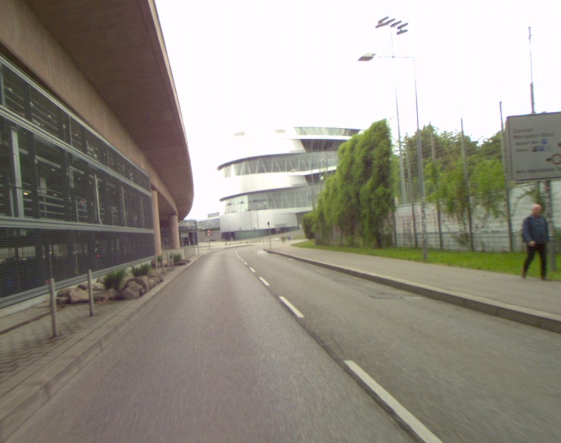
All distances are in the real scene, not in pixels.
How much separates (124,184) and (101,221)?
5.04 meters

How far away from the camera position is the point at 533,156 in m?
13.1

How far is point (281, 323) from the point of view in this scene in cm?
855

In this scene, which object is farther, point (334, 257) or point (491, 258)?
point (334, 257)

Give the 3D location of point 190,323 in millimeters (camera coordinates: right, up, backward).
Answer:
(-1889, -2066, -8821)

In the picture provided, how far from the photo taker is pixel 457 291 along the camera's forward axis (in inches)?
424

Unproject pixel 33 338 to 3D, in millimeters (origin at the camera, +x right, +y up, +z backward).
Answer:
(-4264, -2000, -7089)

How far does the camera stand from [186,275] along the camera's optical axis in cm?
2082

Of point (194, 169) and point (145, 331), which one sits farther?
point (194, 169)

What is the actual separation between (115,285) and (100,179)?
26.6ft

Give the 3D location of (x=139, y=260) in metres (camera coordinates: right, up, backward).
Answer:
(-8.11, -2.21, -24.31)

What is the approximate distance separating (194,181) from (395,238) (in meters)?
43.3

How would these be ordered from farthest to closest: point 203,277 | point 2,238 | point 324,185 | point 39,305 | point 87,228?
1. point 324,185
2. point 203,277
3. point 87,228
4. point 39,305
5. point 2,238

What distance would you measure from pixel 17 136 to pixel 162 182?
151 ft

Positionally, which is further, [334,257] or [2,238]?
[334,257]

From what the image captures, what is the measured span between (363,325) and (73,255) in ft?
32.6

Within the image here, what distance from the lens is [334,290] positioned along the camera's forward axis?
13.2 m

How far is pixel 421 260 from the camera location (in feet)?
63.5

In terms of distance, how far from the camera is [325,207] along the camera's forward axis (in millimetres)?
42741

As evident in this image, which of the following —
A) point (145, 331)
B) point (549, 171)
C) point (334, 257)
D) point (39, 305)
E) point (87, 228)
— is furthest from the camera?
point (334, 257)

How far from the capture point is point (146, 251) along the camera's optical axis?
26974 millimetres

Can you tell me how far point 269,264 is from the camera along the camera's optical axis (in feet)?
83.1

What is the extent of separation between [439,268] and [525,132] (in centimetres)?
507
